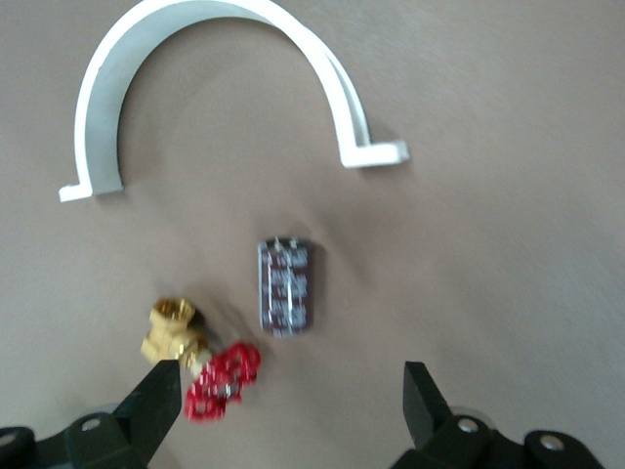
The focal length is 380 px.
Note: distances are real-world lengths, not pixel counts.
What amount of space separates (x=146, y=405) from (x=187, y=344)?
108 mm

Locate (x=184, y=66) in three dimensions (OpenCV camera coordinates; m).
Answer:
(-0.072, -0.094, 0.206)

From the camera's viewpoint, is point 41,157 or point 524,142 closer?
point 524,142

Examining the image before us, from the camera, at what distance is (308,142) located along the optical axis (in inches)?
7.74

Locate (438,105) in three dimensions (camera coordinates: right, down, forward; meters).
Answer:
(0.057, -0.062, 0.174)

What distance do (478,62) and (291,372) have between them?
0.643ft

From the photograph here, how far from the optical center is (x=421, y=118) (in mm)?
178

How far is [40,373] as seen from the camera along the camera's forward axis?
307mm

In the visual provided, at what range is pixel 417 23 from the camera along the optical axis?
169mm

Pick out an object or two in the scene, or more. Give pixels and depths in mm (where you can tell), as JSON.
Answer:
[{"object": "white curved clamp", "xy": [223, 9]}, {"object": "brass valve", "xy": [175, 335], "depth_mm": 227}, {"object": "red handle", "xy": [223, 381], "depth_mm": 202}]

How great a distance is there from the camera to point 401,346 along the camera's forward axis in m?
0.209

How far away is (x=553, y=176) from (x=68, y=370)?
0.353 m

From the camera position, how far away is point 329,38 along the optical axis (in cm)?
18.1

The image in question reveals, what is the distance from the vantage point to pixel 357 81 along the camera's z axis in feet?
0.597

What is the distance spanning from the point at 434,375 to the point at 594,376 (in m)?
0.076

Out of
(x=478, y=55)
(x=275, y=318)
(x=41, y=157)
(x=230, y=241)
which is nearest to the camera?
(x=478, y=55)

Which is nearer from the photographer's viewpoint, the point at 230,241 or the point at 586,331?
the point at 586,331

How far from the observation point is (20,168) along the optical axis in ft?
0.847
